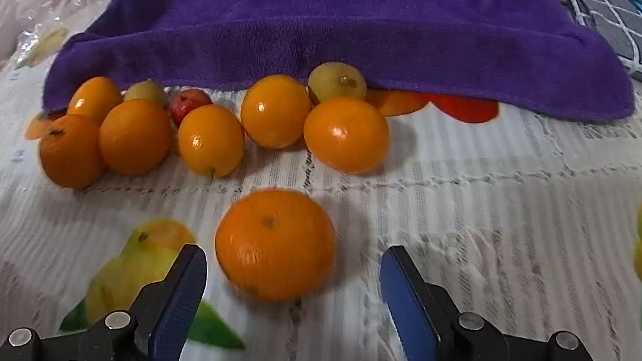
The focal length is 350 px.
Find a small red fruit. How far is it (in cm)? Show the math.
Location: (186, 100)
Edges: (170, 114), (204, 91)
Size in pixels = √((204 − 170)² + (114 − 91)²) = 41 px
Physical size ≈ 2.2 cm
Depth = focal length × physical size / size in pixels = 350 × 2.2 / 41 = 18.8 cm
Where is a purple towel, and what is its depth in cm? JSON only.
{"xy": [444, 8], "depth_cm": 20.8}
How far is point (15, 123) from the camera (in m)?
0.24
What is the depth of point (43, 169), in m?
0.16
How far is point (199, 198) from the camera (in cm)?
15.7
